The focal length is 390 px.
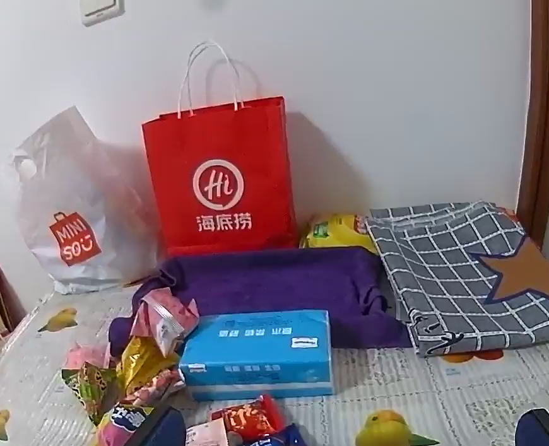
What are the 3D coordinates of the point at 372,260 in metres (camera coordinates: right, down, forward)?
(0.148, 0.056, 0.574)

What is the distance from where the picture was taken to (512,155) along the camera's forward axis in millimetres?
657

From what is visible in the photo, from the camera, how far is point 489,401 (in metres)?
0.321

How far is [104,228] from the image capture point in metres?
0.618

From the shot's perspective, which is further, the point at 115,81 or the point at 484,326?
the point at 115,81

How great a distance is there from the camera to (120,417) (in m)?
0.284

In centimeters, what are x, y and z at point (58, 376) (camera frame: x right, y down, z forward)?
(-31.0, 18.9, 45.0)

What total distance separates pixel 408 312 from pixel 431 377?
8.5 cm

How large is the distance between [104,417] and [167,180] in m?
0.412

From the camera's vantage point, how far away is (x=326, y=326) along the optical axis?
39.4cm

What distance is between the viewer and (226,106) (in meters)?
0.660

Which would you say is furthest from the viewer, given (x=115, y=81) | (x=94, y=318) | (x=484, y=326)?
(x=115, y=81)

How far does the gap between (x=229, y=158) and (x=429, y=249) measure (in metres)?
0.347

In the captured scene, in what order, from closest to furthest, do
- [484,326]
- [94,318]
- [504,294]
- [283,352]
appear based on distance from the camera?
[283,352], [484,326], [504,294], [94,318]

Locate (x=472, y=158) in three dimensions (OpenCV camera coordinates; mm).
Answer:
(368, -138, 671)

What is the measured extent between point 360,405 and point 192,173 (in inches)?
17.05

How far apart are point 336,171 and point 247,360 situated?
0.437 meters

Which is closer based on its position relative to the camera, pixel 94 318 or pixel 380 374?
pixel 380 374

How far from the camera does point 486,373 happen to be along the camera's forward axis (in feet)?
1.175

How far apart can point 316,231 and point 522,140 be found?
0.444 meters

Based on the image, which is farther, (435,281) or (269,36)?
(269,36)

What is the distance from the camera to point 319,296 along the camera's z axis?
0.547 m

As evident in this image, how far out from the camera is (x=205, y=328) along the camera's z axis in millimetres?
413
